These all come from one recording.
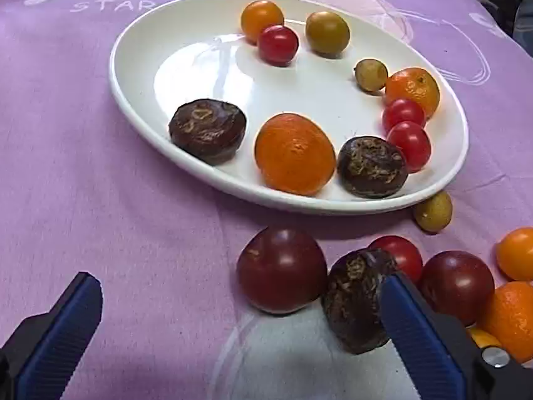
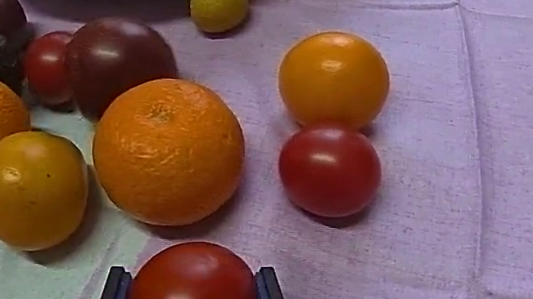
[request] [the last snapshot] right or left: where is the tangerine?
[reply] Left
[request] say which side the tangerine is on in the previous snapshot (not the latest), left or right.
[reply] Right
